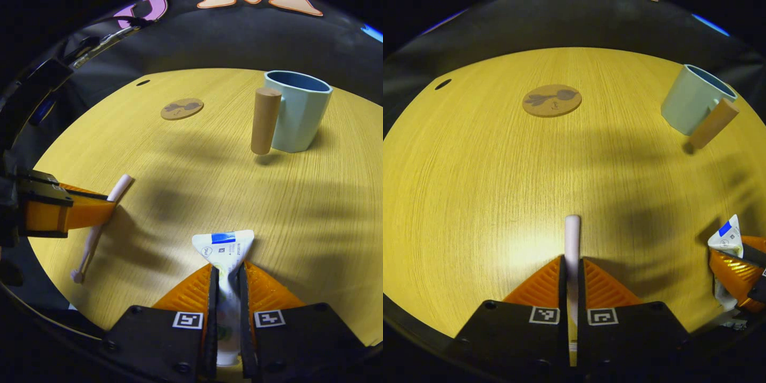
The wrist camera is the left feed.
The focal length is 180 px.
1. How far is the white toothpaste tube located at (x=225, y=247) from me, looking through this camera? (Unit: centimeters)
about 13 centimeters
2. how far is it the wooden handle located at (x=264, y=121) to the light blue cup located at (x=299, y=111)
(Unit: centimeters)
about 5 centimeters
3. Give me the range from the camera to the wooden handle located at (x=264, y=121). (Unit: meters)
about 0.13 meters
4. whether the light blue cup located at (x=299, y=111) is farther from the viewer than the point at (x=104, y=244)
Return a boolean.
false
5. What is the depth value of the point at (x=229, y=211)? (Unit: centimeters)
about 17 centimeters
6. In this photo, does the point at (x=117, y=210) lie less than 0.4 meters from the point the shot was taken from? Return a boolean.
true
